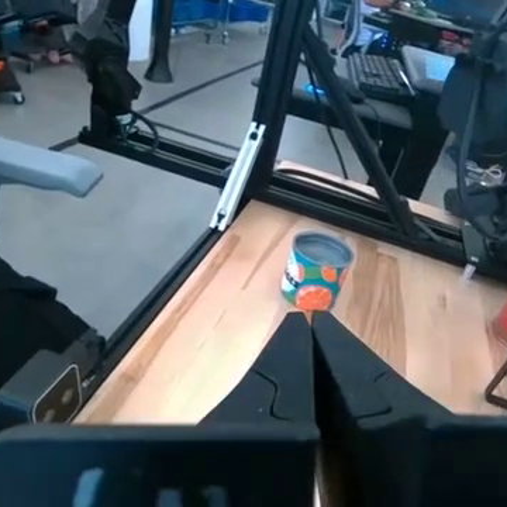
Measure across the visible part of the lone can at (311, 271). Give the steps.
Actual size ≈ 5.7 cm
Endpoints: (286, 263), (341, 281)
Size in pixels = sqrt((341 - 286)^2 + (281 - 263)^2) = 58 px
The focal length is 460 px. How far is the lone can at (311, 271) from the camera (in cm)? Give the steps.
Depth = focal length * actual size / size in pixels = 460 * 5.7 / 58 = 45.2 cm
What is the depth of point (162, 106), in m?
3.529
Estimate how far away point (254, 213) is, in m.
0.628
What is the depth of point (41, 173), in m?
0.717
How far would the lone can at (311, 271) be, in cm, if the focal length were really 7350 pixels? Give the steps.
Depth = focal length * actual size / size in pixels = 7350 * 5.7 / 58 = 722.3 cm
